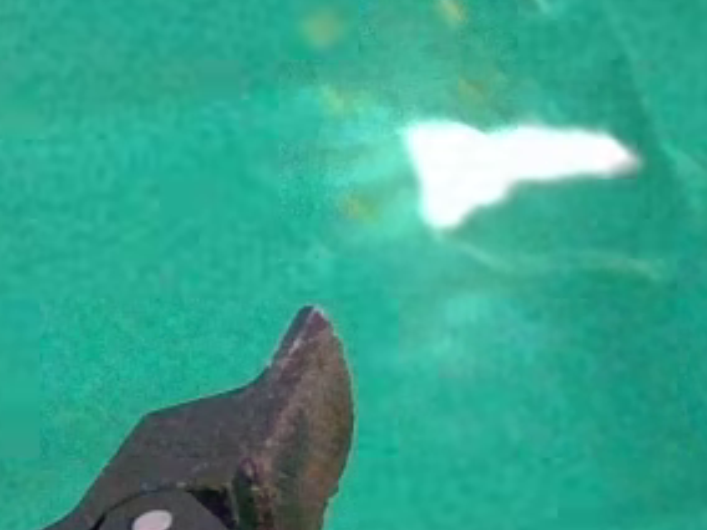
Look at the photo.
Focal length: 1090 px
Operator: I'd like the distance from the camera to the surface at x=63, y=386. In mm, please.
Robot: 482 mm or so.
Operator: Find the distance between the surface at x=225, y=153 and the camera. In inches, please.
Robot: About 21.9 in.
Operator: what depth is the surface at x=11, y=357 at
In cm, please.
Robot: The depth is 49.7 cm.
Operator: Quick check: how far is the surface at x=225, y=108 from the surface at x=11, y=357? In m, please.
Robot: Around 0.161 m, point to point.
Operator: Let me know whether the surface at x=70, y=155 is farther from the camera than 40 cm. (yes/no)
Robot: Yes.
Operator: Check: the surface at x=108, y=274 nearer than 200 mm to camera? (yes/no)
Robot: No.
